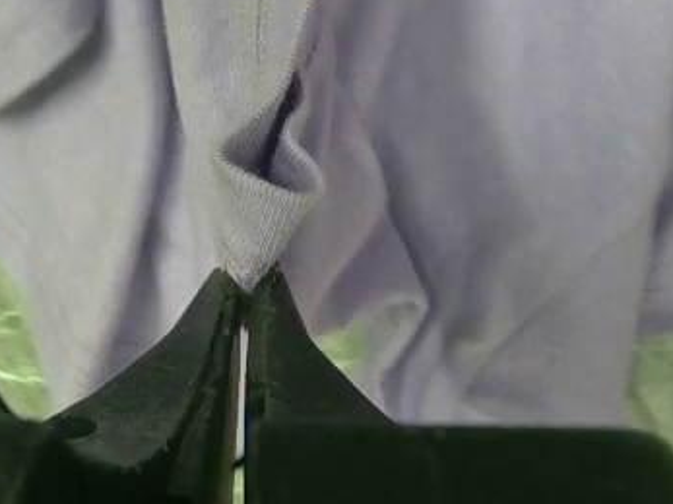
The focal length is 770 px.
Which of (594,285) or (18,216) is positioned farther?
(18,216)

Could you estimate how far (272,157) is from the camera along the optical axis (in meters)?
0.149

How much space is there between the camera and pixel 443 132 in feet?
0.602

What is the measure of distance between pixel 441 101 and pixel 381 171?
22 millimetres

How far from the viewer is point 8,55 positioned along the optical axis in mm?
187

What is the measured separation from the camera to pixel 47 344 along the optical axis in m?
0.241

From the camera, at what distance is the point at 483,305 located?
0.195 meters

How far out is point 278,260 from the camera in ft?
0.477

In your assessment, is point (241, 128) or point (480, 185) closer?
point (241, 128)

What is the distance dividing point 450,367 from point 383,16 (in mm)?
92

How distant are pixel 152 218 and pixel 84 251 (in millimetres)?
25

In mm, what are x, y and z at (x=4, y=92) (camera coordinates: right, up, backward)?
(-89, 43, -195)

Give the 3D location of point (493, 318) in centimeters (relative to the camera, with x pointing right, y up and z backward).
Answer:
(3.9, -1.6, -19.6)

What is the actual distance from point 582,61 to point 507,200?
3.6 cm

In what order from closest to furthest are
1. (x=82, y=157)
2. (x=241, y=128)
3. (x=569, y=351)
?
1. (x=241, y=128)
2. (x=569, y=351)
3. (x=82, y=157)

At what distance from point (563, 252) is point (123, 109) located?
119 millimetres

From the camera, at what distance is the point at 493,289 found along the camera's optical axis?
0.193 m

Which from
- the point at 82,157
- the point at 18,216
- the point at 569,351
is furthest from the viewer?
the point at 18,216

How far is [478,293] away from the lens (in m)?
0.195

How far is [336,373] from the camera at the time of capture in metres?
0.096

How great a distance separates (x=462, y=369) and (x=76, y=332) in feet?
0.379

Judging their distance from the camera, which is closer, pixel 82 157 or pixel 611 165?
pixel 611 165

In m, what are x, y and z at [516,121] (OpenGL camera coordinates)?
(0.041, 0.030, -0.176)
